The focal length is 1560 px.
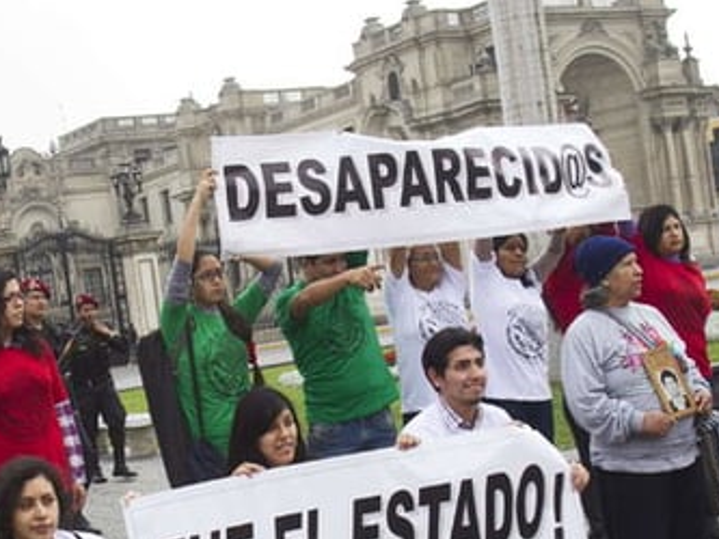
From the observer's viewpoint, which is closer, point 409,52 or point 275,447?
point 275,447

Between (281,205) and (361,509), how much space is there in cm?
146

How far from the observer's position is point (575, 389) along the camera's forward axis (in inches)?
237

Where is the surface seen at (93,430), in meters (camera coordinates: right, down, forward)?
(-2.40, 1.45, 13.89)

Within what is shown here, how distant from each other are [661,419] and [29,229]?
61.9 metres

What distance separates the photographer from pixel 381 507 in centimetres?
535

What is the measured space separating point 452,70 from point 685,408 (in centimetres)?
5982

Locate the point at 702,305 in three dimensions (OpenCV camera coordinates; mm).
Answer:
(1577, 172, 7401)

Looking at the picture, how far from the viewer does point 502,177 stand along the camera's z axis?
6.90m

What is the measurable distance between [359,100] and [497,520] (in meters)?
64.3

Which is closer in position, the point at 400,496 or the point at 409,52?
the point at 400,496

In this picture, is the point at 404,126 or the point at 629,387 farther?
the point at 404,126

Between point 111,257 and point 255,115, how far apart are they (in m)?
40.7

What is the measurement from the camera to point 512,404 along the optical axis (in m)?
7.50

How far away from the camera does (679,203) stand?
68.7 m

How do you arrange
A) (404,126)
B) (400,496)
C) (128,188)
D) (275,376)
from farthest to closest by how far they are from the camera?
(404,126), (128,188), (275,376), (400,496)

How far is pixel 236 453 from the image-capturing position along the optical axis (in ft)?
18.0

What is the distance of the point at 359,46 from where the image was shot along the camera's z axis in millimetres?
68747

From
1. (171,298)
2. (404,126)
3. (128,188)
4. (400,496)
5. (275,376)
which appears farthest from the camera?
(404,126)

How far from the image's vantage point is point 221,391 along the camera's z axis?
6878 millimetres

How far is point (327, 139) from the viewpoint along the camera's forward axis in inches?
254

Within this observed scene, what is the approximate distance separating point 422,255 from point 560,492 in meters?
2.02

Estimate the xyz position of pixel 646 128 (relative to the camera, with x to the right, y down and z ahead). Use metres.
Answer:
(12.13, -5.94, 68.59)
